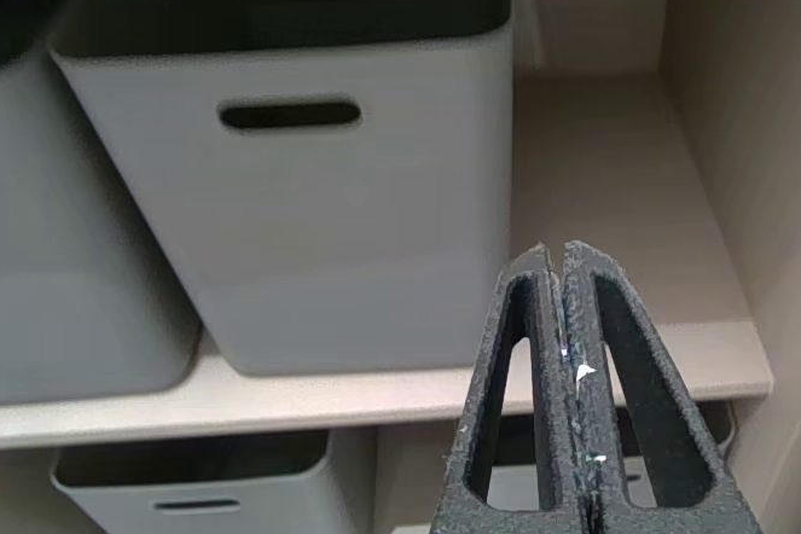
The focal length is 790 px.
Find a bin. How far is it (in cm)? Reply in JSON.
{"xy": [290, 80], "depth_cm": 41.4}
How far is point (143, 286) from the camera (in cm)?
55.1
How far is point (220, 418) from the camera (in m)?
0.615
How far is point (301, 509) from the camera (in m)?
0.744
